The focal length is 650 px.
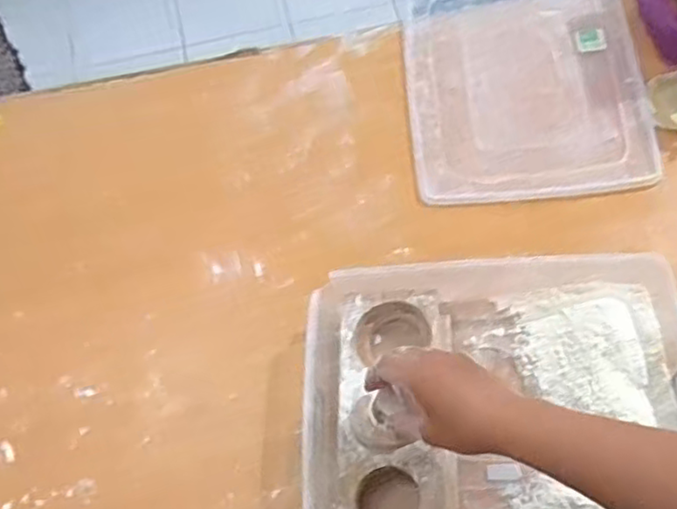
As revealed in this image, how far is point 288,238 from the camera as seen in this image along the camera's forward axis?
2.445 feet

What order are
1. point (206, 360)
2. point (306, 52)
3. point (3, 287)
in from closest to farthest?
point (206, 360), point (3, 287), point (306, 52)

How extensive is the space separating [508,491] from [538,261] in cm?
23.7

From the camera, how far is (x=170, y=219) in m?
0.78

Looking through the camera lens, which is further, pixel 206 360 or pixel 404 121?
pixel 404 121

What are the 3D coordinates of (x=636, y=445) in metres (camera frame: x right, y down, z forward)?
(0.187, 0.119, 0.375)

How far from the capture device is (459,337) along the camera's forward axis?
25.92 inches

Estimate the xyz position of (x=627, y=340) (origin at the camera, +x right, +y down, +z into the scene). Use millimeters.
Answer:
(277, 81, 586)

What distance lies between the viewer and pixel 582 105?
76.1 centimetres

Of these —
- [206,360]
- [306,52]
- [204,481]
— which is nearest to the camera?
[204,481]

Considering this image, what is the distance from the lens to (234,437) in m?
0.64

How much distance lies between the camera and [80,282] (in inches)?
29.78

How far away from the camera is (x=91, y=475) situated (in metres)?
0.65

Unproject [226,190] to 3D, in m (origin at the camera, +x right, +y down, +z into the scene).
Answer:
(-0.120, -0.068, 0.783)

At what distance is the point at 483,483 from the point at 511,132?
16.15 inches

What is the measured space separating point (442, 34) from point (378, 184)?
223 mm

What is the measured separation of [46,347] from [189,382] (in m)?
0.15

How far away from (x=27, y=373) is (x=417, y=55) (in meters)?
0.56

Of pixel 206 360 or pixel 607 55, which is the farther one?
pixel 607 55

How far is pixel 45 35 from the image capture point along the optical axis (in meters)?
1.97

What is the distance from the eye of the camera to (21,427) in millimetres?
685

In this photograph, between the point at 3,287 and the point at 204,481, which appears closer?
the point at 204,481

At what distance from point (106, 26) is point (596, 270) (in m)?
1.69
